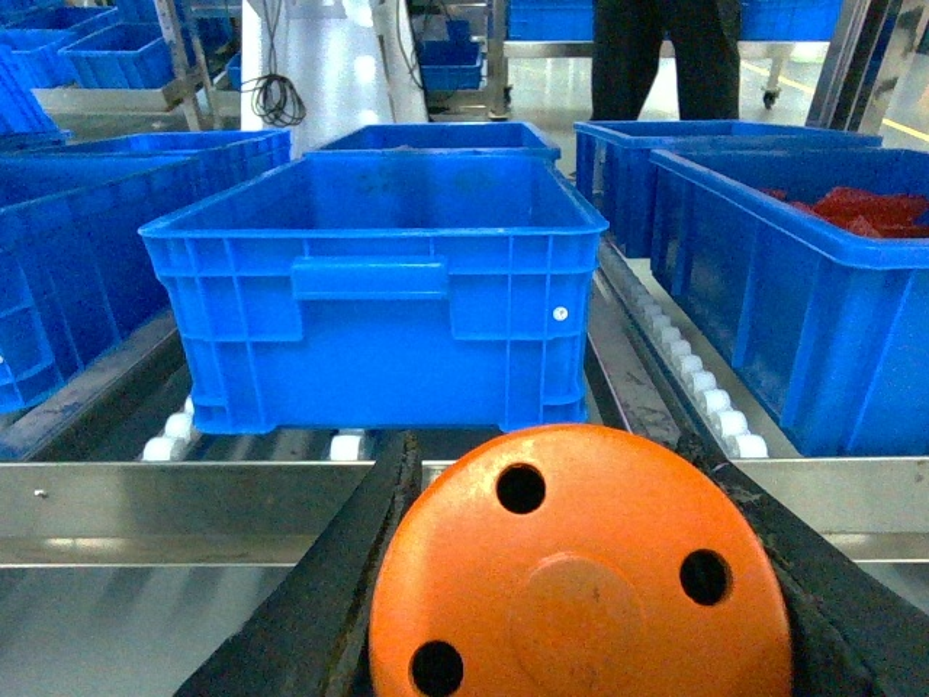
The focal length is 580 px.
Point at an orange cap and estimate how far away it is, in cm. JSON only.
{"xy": [572, 562], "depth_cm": 6.5}
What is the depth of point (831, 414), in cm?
41.9
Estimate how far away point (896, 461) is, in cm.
39.6
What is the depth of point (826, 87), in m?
1.045
